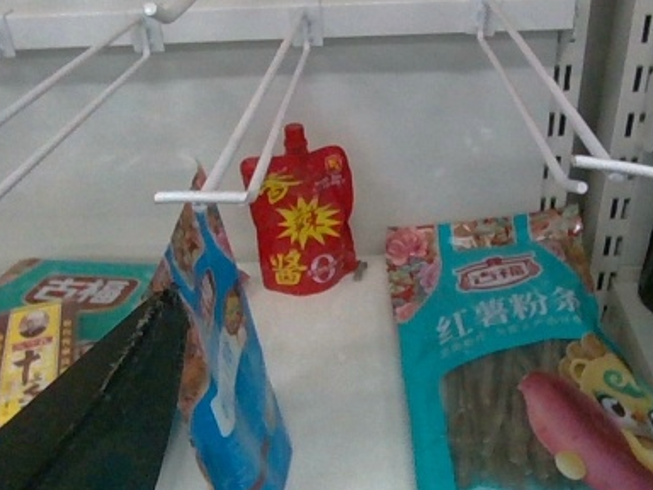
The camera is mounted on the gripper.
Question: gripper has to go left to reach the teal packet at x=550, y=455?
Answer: no

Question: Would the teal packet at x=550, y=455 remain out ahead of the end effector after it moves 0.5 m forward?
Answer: no

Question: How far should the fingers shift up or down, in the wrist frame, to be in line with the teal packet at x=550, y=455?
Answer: 0.329 m down.

